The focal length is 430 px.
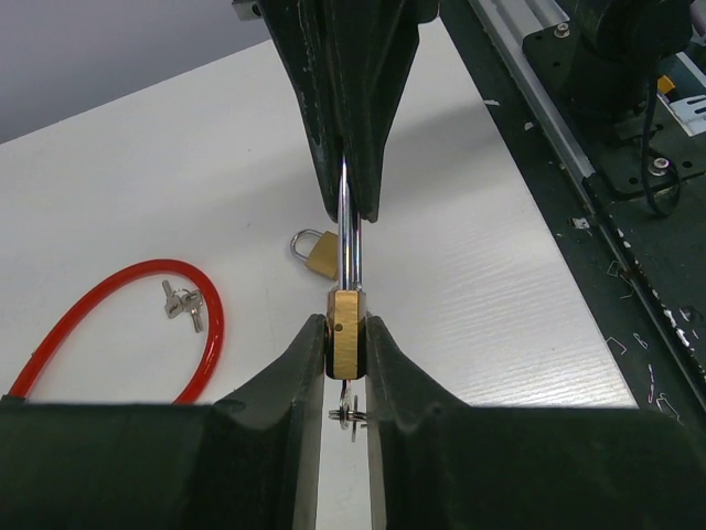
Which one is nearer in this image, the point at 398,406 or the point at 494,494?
the point at 494,494

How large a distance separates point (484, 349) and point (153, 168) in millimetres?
401

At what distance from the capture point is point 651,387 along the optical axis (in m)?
0.289

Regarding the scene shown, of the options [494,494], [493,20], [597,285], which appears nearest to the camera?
[494,494]

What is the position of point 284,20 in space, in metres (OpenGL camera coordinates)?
(-0.019, 0.067, -0.114)

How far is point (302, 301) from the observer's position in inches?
14.28

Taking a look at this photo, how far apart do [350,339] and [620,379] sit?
0.243 metres

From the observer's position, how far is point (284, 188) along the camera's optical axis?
0.420 m

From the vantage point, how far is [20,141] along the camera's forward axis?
1.859ft

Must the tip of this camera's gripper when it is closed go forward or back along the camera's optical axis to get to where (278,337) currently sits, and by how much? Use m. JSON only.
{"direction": "forward", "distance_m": 0.205}

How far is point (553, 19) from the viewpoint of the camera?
1.401 ft

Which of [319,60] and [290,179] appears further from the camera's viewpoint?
[290,179]

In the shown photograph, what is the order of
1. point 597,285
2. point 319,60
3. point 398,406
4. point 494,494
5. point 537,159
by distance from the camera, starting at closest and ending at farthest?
1. point 494,494
2. point 398,406
3. point 319,60
4. point 597,285
5. point 537,159

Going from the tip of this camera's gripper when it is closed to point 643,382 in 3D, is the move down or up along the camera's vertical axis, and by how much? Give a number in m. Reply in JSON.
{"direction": "down", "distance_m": 0.058}

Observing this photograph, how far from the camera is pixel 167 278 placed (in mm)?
408

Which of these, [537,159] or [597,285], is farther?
[537,159]

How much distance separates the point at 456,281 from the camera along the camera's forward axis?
33.8 cm

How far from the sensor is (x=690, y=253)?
0.991 ft

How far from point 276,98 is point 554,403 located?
40.6 centimetres

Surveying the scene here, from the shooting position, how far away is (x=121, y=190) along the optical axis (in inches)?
18.77

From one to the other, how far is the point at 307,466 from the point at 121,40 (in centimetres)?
64.2

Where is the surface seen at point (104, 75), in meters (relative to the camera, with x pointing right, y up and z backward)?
(-0.341, 0.265, -0.576)

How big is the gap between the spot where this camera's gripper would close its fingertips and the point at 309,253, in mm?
236

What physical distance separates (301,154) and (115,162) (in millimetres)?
238

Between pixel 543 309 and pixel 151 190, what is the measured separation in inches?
16.02

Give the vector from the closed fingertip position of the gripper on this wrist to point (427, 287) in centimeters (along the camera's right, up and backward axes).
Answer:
(6.1, 0.5, -19.2)

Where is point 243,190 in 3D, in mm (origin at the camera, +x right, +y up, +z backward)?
(-113, 81, -432)
